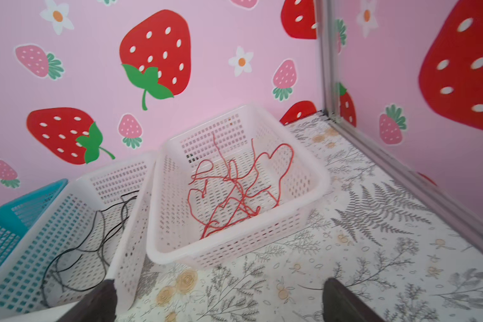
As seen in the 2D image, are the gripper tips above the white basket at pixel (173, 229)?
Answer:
No.
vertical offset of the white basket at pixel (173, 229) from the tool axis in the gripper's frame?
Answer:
Down by 159 mm.
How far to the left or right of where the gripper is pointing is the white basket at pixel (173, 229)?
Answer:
Left by 75 mm.
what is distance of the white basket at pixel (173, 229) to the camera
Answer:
363 mm.
